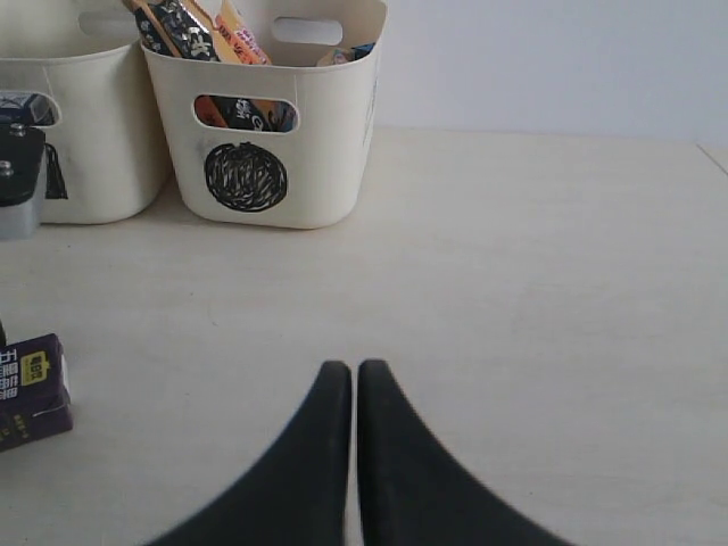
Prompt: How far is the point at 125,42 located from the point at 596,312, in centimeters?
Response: 55.4cm

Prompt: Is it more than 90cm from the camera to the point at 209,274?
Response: No

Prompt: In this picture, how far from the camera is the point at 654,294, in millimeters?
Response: 429mm

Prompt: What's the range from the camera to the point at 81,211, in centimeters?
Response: 48.4cm

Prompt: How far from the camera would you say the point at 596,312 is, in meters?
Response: 0.410m

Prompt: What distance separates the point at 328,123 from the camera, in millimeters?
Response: 418mm

